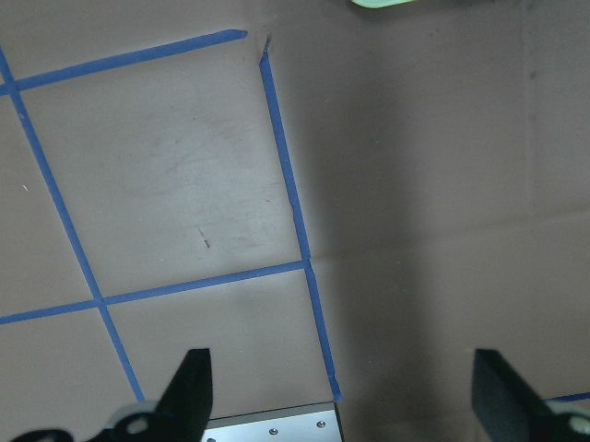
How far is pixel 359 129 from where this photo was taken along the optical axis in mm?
421

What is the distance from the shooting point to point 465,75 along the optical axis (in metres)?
0.40

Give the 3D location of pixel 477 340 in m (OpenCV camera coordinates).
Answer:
(0.211, 0.138, 0.500)

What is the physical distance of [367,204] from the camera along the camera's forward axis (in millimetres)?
447

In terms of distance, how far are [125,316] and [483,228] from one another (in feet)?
1.34

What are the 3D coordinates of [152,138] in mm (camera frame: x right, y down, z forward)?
(-144, -84, 424)

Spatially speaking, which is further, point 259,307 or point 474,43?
point 259,307

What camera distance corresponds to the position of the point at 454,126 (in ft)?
1.38

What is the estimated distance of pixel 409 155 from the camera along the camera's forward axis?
429mm

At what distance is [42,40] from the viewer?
15.55 inches

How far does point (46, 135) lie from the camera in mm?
423

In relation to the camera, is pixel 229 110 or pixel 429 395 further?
pixel 429 395

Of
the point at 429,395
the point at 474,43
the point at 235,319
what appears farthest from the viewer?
the point at 429,395

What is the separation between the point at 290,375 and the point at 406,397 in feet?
0.48

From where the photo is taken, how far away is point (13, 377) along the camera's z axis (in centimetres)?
51.9

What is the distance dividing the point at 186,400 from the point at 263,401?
1.461 feet

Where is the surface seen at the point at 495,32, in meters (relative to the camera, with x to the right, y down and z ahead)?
(0.182, -0.175, 0.392)

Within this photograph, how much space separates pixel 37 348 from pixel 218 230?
0.27m

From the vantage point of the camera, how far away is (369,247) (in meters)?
0.46

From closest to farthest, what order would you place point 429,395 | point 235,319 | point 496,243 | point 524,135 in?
point 524,135 < point 496,243 < point 235,319 < point 429,395

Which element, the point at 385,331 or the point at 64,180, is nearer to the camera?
the point at 64,180

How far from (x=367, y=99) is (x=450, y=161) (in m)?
0.10

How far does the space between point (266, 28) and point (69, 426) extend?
53.5cm
